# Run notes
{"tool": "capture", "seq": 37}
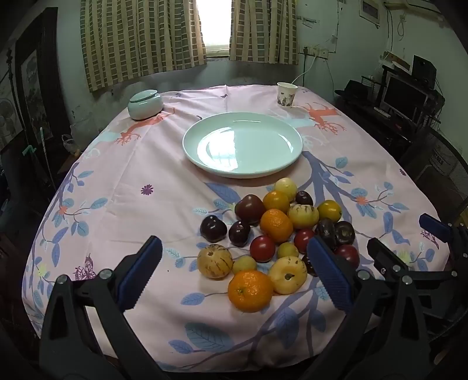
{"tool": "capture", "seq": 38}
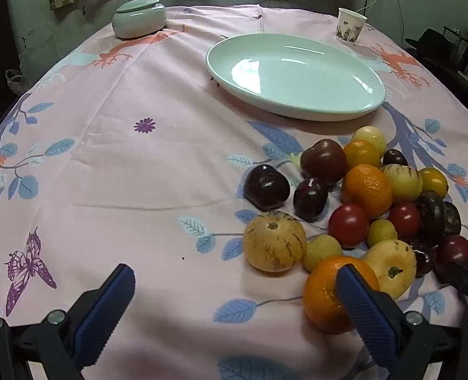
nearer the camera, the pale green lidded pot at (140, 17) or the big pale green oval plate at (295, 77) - the big pale green oval plate
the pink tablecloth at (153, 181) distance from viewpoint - 212mm
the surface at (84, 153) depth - 233mm
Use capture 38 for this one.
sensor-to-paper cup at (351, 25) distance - 438mm
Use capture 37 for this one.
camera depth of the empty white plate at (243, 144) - 394mm
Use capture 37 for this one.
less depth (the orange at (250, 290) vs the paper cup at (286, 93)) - the orange
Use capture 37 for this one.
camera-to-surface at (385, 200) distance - 260mm
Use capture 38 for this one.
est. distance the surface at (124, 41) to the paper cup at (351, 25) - 534mm
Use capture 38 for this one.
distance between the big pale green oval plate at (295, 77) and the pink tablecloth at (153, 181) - 254mm
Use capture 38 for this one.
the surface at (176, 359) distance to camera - 116mm
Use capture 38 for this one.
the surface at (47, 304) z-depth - 126mm
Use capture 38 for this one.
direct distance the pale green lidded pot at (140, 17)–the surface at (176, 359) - 619mm
